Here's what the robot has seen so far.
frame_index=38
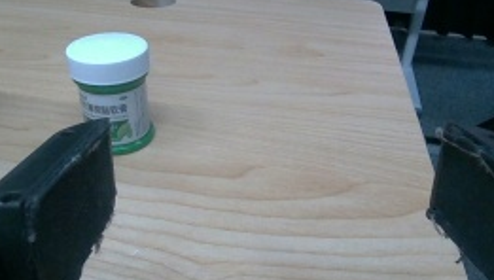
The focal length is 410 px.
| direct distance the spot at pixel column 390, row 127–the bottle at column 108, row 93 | 0.165 meters |
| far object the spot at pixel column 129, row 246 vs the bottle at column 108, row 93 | the bottle at column 108, row 93 |
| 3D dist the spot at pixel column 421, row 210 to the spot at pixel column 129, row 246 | 0.132 meters |
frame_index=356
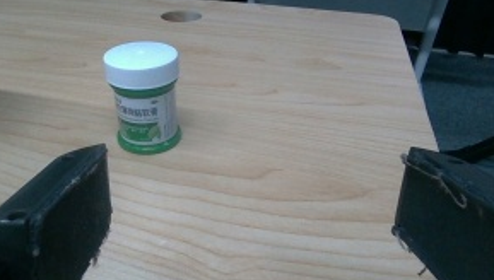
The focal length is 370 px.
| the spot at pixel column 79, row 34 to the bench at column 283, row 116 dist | 0.250 meters |
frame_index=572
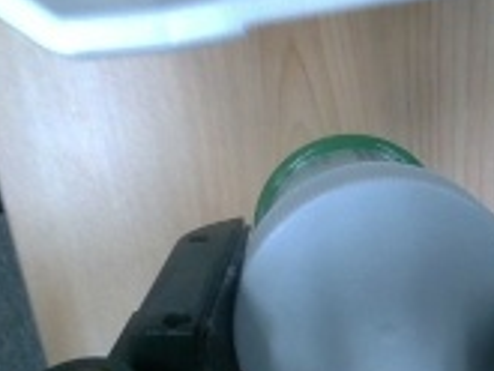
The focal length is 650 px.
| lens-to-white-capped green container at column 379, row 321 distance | 0.081 meters |
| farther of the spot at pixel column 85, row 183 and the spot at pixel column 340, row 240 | the spot at pixel column 85, row 183 |
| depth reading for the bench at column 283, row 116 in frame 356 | 0.258 meters |
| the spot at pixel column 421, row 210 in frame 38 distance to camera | 0.195 meters |
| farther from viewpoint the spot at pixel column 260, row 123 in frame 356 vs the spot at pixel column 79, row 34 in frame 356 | the spot at pixel column 79, row 34 in frame 356 |
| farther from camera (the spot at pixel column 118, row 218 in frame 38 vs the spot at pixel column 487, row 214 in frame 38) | the spot at pixel column 118, row 218 in frame 38 |
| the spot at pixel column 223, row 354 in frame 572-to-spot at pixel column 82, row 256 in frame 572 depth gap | 0.204 meters |
